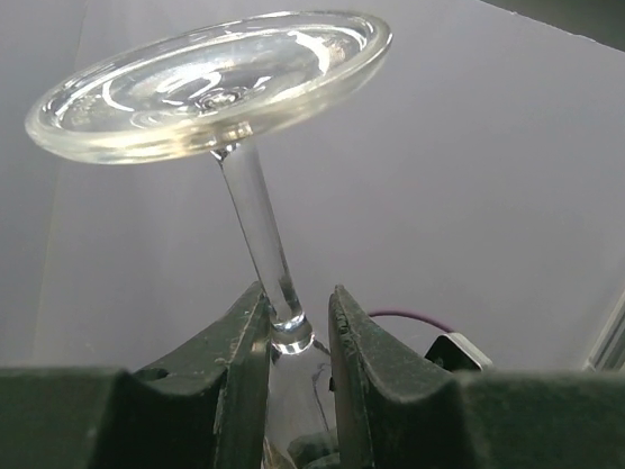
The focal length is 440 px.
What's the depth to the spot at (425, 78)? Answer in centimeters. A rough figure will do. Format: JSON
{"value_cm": 66}
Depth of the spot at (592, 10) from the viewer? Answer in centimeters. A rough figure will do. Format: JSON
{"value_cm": 270}
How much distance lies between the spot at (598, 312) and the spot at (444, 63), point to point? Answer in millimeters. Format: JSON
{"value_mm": 498}
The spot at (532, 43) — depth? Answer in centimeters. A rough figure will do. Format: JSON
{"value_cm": 63}
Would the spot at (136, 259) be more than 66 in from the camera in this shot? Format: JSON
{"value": false}
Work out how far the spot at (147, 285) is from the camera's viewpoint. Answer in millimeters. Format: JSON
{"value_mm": 833}
